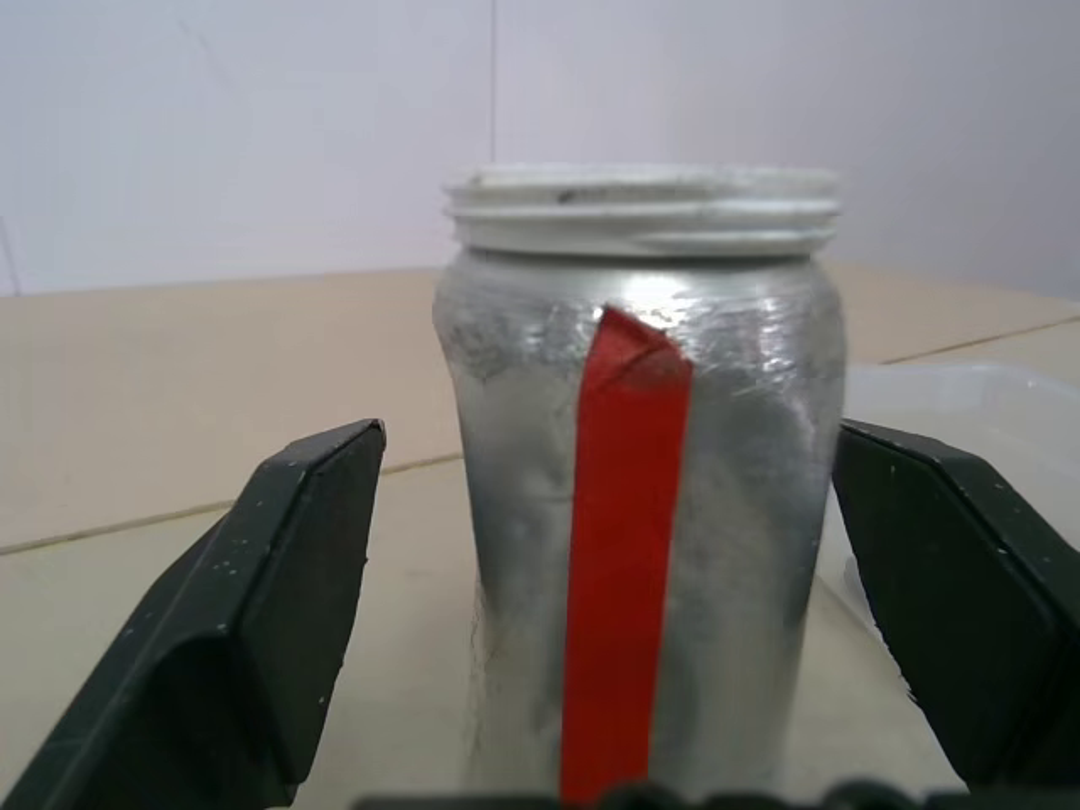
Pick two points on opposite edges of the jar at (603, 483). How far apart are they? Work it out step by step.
True size ≈ 3.8 cm
Edge pixels: (468, 483), (826, 483)
Apparent size = 826 - 468 = 358 px
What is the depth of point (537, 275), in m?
0.062
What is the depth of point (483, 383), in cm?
6.6
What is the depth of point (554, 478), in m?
0.064
